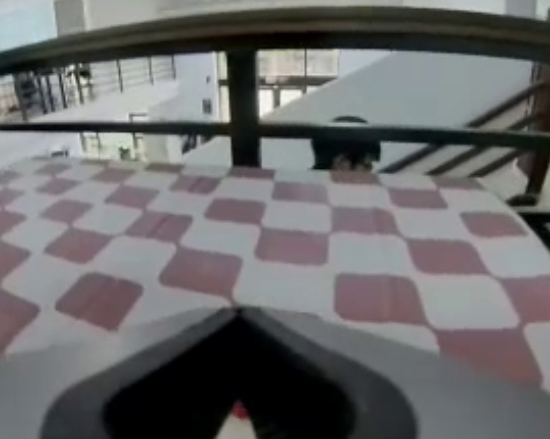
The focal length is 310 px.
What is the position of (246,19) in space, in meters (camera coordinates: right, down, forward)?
(-0.047, -0.359, 0.479)

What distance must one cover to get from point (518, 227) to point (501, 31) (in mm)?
344

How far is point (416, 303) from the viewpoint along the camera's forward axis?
0.942 ft

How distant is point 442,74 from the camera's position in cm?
168.5

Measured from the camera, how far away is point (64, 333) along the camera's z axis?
9.67 inches

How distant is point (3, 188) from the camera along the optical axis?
48.0 cm

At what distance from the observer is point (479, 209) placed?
420 millimetres

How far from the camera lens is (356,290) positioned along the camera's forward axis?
1.003ft

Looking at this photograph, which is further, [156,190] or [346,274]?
[156,190]

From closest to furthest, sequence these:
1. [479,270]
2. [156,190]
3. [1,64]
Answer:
[479,270], [156,190], [1,64]

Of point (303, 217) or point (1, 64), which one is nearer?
point (303, 217)

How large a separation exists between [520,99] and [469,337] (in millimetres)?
2187

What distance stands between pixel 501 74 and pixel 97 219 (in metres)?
2.309

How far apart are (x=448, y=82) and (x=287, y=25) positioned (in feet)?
5.592

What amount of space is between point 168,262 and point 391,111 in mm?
1843

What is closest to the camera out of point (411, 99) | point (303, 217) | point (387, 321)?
point (387, 321)

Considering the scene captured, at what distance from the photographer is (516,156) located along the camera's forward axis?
1824 millimetres

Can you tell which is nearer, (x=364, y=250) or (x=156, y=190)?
(x=364, y=250)

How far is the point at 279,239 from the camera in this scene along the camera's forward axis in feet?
1.240

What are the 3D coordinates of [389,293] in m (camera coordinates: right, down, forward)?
(0.111, 0.073, 0.301)

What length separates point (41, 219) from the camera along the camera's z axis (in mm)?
401

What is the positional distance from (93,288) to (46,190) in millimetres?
317

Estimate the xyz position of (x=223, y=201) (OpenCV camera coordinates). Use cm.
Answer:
(-7.6, -2.6, 45.9)
